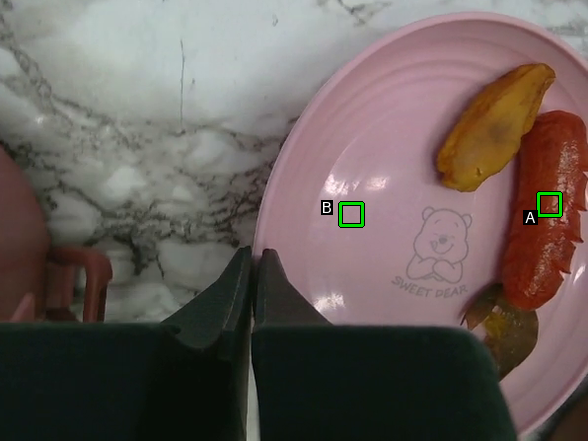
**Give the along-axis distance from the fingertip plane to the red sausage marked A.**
Depth-wise, along the approach, the red sausage marked A lies in front of the fingers by 33 millimeters.

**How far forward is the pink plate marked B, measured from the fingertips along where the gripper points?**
In the pointing direction, the distance still to close between the jaws and the pink plate marked B is 27 millimeters.

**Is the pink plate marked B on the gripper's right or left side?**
Measured against the claw, the pink plate marked B lies right.

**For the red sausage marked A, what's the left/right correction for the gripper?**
The lateral move that lines the hand up with the red sausage marked A is 132 millimeters to the right.

